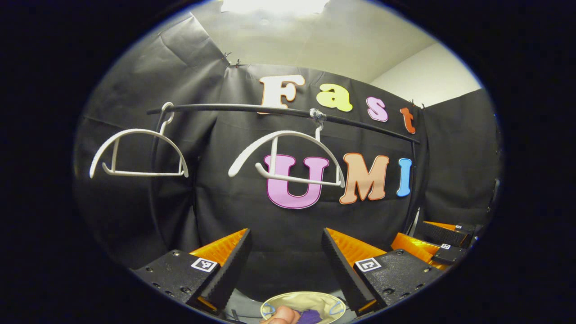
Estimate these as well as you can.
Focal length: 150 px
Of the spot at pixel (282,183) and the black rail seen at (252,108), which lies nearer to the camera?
the black rail seen at (252,108)
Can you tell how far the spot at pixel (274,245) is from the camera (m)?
approximately 0.584 m
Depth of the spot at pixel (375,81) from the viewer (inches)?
approximately 64.9 in
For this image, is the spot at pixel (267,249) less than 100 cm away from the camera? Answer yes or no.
yes
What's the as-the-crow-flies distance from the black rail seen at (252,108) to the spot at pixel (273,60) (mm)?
approximately 2101 mm
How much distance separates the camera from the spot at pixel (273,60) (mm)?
approximately 1601 mm
